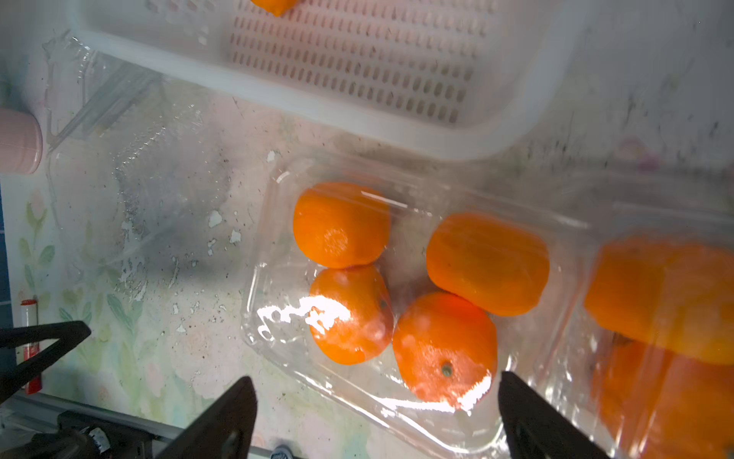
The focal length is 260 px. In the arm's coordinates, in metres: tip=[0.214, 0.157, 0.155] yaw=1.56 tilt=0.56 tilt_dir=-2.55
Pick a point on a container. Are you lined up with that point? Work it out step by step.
Container: pixel (447, 431)
Spot straight below the gripper: (415, 309)
Gap right in the image ≈ 0.020 m
Gap up in the image ≈ -0.112 m
Image right, in the arm's axes = (cos(yaw), sin(yaw)) = (cos(1.56), sin(1.56)) = (0.011, 1.000)
Image up, in the arm's axes = (-sin(yaw), cos(yaw)) = (-1.000, 0.011)
Move = gap right × image right + gap up × image up = 0.020 × (0.011, 1.000) + (-0.112) × (-1.000, 0.011) = (0.112, 0.019) m
Target = tip + move = (0.214, 0.157) + (0.112, 0.019) = (0.326, 0.176) m
Length of the move = √(0.112² + 0.019²) = 0.114 m
Lined up (within 0.02 m)? 0.114 ≥ 0.02, so no
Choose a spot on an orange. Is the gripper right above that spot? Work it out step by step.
Orange: pixel (487, 262)
Spot straight below the gripper: (415, 309)
Gap right in the image ≈ 0.047 m
Gap up in the image ≈ 0.035 m
Image right, in the arm's axes = (cos(yaw), sin(yaw)) = (cos(1.56), sin(1.56)) = (0.011, 1.000)
Image up, in the arm's axes = (-sin(yaw), cos(yaw)) = (-1.000, 0.011)
Move = gap right × image right + gap up × image up = 0.047 × (0.011, 1.000) + 0.035 × (-1.000, 0.011) = (-0.034, 0.047) m
Target = tip + move = (0.214, 0.157) + (-0.034, 0.047) = (0.180, 0.204) m
Length of the move = √((-0.034)² + 0.047²) = 0.058 m
Lined up (within 0.02 m)? 0.058 ≥ 0.02, so no
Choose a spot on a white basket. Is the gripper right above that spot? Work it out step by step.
White basket: pixel (437, 77)
Spot straight below the gripper: (415, 309)
Gap right in the image ≈ 0.009 m
Gap up in the image ≈ 0.177 m
Image right, in the arm's axes = (cos(yaw), sin(yaw)) = (cos(1.56), sin(1.56)) = (0.011, 1.000)
Image up, in the arm's axes = (-sin(yaw), cos(yaw)) = (-1.000, 0.011)
Move = gap right × image right + gap up × image up = 0.009 × (0.011, 1.000) + 0.177 × (-1.000, 0.011) = (-0.177, 0.011) m
Target = tip + move = (0.214, 0.157) + (-0.177, 0.011) = (0.037, 0.168) m
Length of the move = √((-0.177)² + 0.011²) = 0.177 m
Lined up (within 0.02 m)? 0.177 ≥ 0.02, so no
